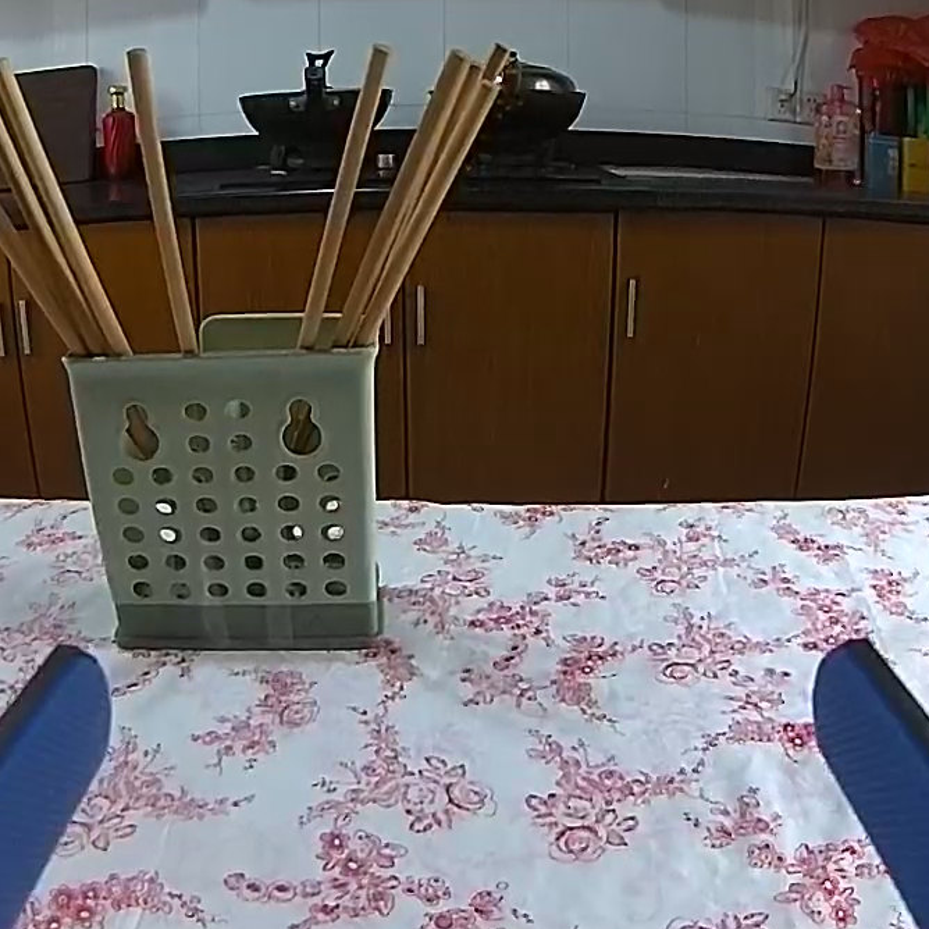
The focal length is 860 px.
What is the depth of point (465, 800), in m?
0.286
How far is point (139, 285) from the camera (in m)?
1.455
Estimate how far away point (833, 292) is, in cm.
152.4
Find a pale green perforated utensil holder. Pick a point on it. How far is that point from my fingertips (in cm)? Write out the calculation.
Where the fingertips would meet: at (471, 653), depth ≈ 12.9 cm
Pale green perforated utensil holder: at (231, 461), depth ≈ 34.5 cm
Ahead = object depth - fingertip depth = 34.5 - 12.9 = 21.6 cm
Right of the fingertips ≈ -9.7 cm
Down from the fingertips ≈ -1.9 cm
Total distance = √(ahead² + right² + down²) = √(21.6² + (-9.7)² + (-1.9)²) = 23.8 cm
